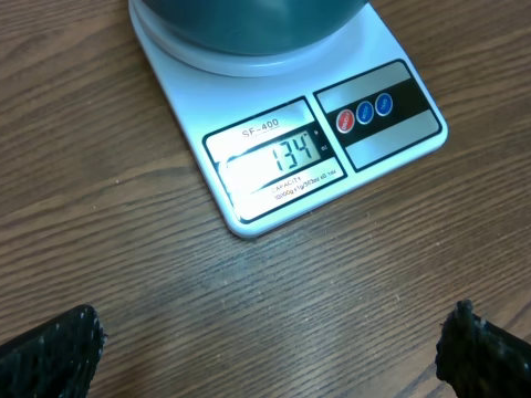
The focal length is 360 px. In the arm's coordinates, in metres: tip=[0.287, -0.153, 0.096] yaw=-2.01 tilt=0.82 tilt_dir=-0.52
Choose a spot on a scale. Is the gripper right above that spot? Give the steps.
Scale: at (306, 119)
Spot straight below the gripper: (258, 330)
Gap right in the picture ≈ 0.024 m
Gap up in the picture ≈ 0.118 m
Picture right, in the arm's axes = (cos(yaw), sin(yaw)) = (cos(-2.01), sin(-2.01)) = (-0.425, -0.905)
Picture up, in the arm's axes = (-sin(yaw), cos(yaw)) = (0.905, -0.425)
Move = gap right · picture right + gap up · picture up = 0.024 · (-0.425, -0.905) + 0.118 · (0.905, -0.425) = (0.097, -0.072) m
New position = tip + move = (0.287, -0.153) + (0.097, -0.072) = (0.384, -0.225) m
Distance to move = √(0.097² + (-0.072)²) = 0.121 m
Lined up (within 0.02 m)? 0.121 ≥ 0.02, so no
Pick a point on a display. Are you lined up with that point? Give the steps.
Display: at (278, 159)
Spot straight below the gripper: (258, 330)
Gap right in the picture ≈ 0.008 m
Gap up in the picture ≈ 0.092 m
Picture right, in the arm's axes = (cos(yaw), sin(yaw)) = (cos(-2.01), sin(-2.01)) = (-0.425, -0.905)
Picture up, in the arm's axes = (-sin(yaw), cos(yaw)) = (0.905, -0.425)
Move = gap right · picture right + gap up · picture up = 0.008 · (-0.425, -0.905) + 0.092 · (0.905, -0.425) = (0.080, -0.046) m
New position = tip + move = (0.287, -0.153) + (0.080, -0.046) = (0.367, -0.199) m
Distance to move = √(0.080² + (-0.046)²) = 0.092 m
Lined up (within 0.02 m)? 0.092 ≥ 0.02, so no
